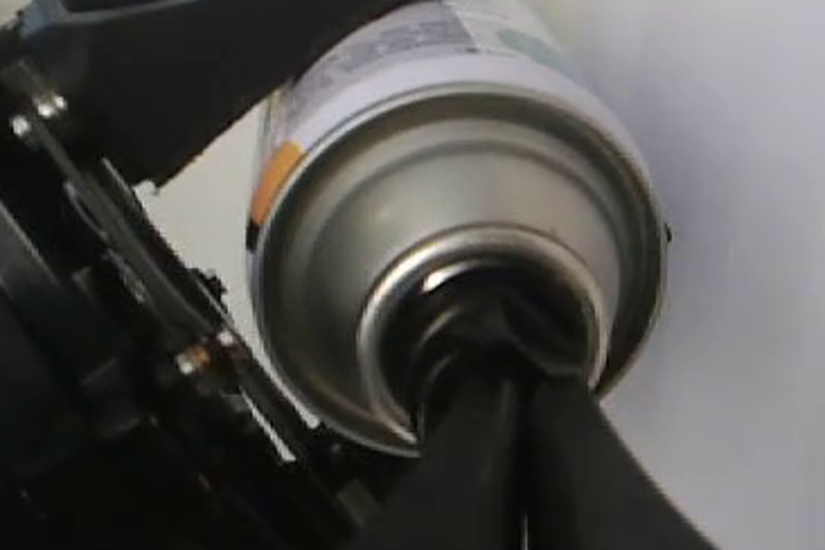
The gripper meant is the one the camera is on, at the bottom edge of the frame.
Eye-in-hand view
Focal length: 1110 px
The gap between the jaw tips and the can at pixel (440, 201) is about 5.0 centimetres.
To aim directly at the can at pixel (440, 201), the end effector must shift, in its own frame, up.
